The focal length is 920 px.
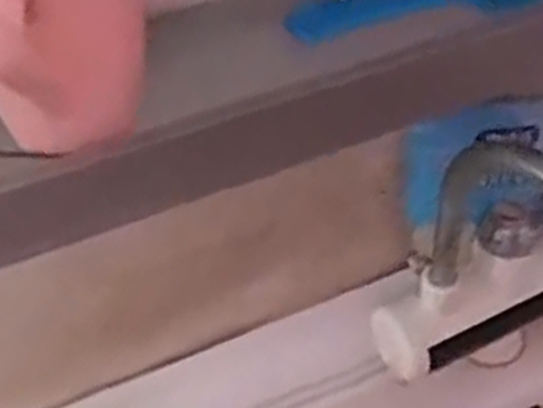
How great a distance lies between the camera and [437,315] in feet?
2.06

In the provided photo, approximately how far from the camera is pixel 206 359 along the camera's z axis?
698 millimetres

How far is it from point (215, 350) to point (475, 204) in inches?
8.80

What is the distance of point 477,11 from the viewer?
1.570 ft

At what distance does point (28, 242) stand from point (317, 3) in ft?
0.62

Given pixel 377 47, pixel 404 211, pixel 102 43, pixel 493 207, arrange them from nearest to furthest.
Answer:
pixel 102 43 < pixel 377 47 < pixel 493 207 < pixel 404 211

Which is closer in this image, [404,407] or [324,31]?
[324,31]

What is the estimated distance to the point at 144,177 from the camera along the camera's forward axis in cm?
42.7

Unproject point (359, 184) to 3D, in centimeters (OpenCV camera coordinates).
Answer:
(6.2, -1.4, 64.9)

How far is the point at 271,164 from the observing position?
0.45 meters

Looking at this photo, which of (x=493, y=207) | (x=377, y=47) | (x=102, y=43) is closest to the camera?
(x=102, y=43)

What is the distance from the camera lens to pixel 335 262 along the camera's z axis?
2.272 ft

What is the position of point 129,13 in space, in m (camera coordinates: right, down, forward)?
(-0.062, -0.083, 0.404)

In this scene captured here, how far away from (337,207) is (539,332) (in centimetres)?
19.0

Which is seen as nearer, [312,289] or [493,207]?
[493,207]

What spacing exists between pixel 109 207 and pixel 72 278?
23.7cm

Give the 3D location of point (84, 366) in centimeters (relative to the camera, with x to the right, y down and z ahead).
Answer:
(-13.1, 11.4, 67.2)

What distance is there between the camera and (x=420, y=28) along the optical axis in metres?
0.44

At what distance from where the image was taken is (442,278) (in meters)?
0.62

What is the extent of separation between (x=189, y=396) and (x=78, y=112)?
35.4 centimetres

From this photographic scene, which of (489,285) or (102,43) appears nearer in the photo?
(102,43)

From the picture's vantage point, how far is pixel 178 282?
0.66 m

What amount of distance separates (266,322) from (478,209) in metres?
0.18
